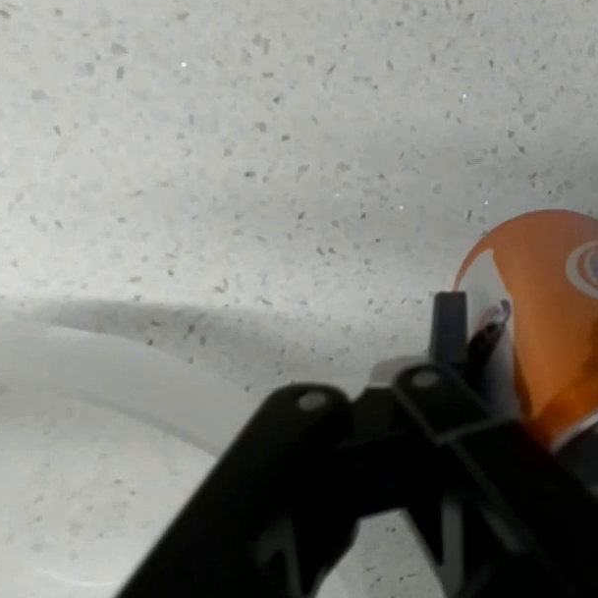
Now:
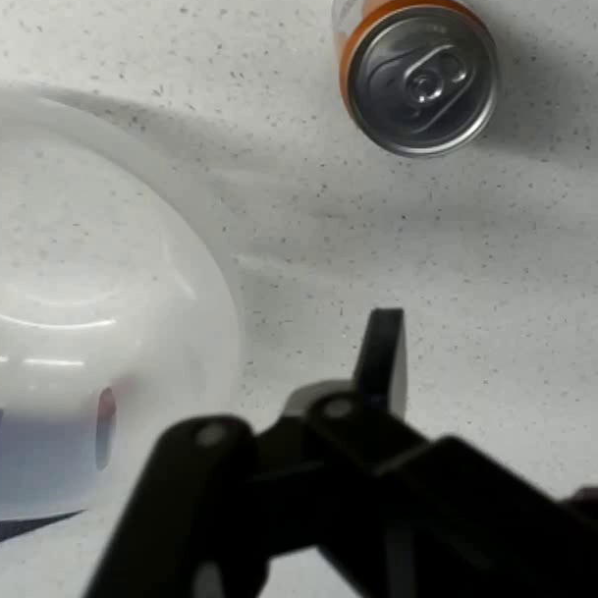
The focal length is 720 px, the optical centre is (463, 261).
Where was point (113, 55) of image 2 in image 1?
[160, 246]
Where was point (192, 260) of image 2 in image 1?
hidden
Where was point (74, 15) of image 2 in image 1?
[104, 200]
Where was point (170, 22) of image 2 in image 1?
[235, 192]
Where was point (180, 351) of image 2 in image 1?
out of view
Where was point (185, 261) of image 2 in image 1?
hidden
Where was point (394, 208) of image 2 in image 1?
hidden
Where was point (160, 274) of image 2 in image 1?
hidden
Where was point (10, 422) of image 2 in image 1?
out of view
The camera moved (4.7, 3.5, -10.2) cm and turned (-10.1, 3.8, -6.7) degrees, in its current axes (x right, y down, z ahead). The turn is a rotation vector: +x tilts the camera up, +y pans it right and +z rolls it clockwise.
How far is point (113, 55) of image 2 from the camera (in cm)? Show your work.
Same point in image 1: (160, 246)
Lens distortion: small
Corrected for the turn = (160, 246) rotated by (10.1, -3.8, 6.7) degrees = (106, 74)
Disparity in y = 74 - 55 = 19 px
Pixels from centre = 74 - 261 = -187 px
Depth = (focal length * move down - pixels from centre * move ahead) / disparity = (720 * 3.5 - (-187) * (-10.2)) / 19 = (2520 - 1907.4) / 19 = 612.6 / 19 = 32.2 cm
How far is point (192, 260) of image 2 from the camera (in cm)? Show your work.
Same point in image 1: hidden, so can't triangulate
Depth ~ 36.5 cm
